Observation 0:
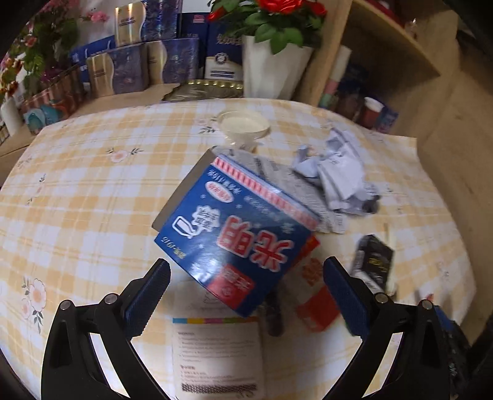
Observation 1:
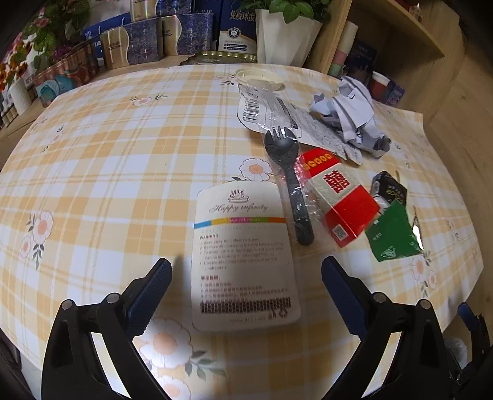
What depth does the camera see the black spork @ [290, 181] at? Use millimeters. Close to 150mm.
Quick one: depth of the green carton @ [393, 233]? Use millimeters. Looks like 124mm.
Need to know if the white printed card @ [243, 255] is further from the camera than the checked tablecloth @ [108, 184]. No.
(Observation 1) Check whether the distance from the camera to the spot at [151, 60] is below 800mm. Yes.
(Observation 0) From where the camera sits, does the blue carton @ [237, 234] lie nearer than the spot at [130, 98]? Yes.
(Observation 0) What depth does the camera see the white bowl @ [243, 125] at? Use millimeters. That's 316mm.
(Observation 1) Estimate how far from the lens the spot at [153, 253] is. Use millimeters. Estimated at 124mm.
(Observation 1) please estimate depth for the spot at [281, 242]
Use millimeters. 129mm, roughly.
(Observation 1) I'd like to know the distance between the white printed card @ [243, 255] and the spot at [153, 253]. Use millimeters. Around 66mm.
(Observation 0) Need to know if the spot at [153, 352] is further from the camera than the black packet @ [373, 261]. No.
